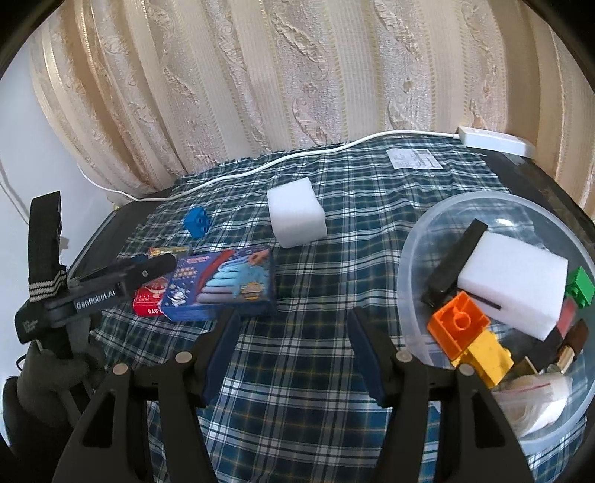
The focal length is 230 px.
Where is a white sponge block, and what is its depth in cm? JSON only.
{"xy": [296, 212], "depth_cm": 22.3}
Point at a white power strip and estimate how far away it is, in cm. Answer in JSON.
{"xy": [474, 138], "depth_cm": 28.0}
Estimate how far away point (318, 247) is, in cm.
22.3
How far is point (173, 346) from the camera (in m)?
0.182
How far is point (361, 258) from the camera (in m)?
0.195
